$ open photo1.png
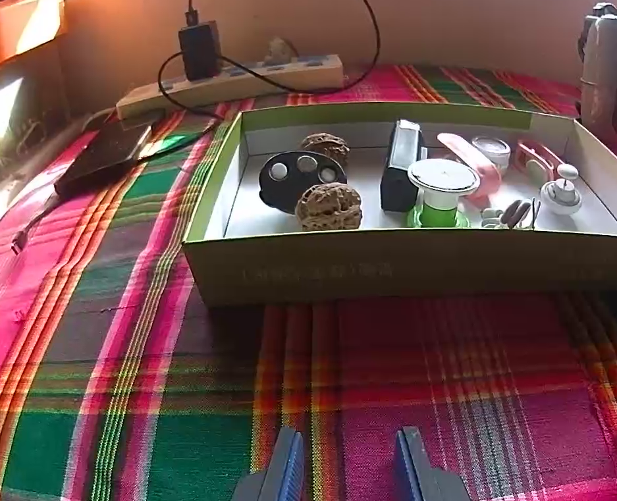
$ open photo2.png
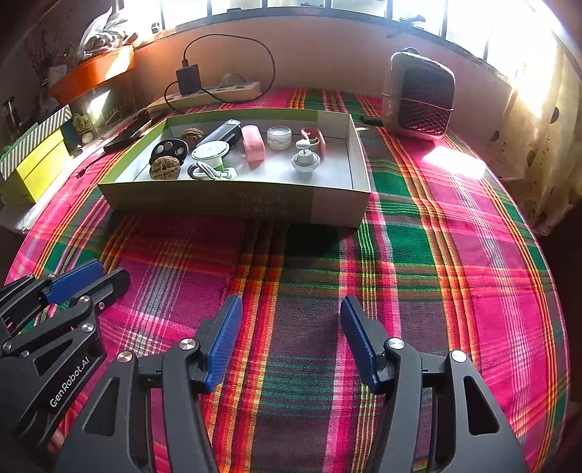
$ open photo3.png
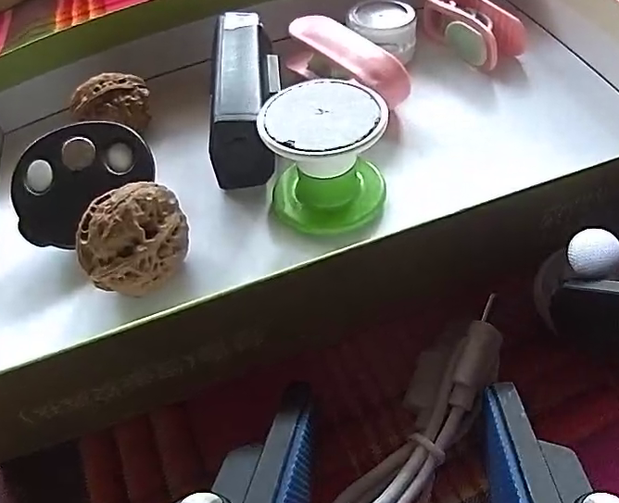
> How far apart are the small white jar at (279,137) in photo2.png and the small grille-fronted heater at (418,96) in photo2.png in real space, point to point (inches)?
8.1 in
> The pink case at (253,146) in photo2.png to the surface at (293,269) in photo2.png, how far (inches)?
5.0 in
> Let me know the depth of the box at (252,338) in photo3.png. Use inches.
4.8 in
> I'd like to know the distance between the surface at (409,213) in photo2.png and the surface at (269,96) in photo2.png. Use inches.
14.4 in
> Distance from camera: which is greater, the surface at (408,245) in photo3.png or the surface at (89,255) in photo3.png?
The surface at (89,255) in photo3.png
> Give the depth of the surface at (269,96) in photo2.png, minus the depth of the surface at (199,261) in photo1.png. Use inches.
8.8 in
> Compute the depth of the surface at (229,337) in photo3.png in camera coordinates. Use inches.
4.7 in
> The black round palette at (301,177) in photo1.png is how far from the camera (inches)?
8.3 in
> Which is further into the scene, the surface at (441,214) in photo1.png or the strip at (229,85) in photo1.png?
The strip at (229,85) in photo1.png
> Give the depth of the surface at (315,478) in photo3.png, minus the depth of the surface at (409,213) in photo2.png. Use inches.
-2.1 in
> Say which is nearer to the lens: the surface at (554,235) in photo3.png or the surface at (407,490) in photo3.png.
The surface at (407,490) in photo3.png
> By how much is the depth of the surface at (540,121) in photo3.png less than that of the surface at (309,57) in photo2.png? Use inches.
7.5 in
